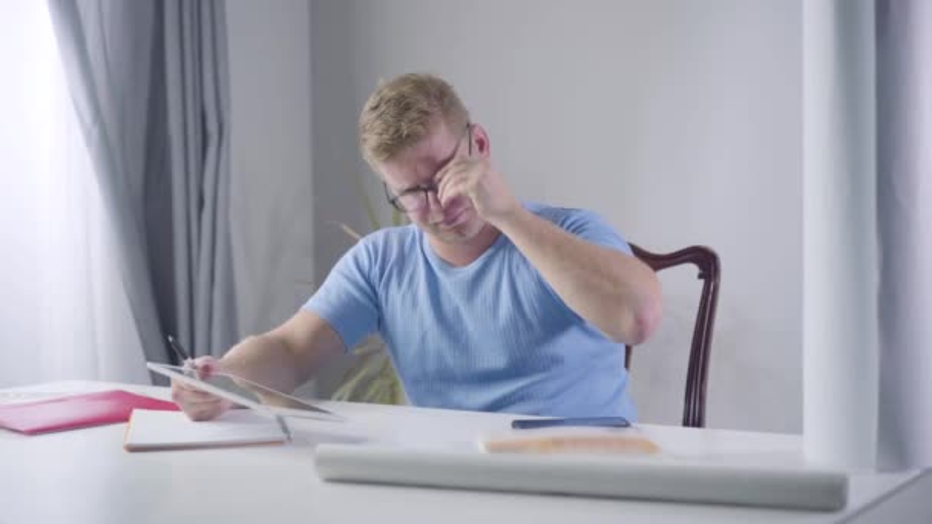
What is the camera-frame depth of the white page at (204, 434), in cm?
108.7
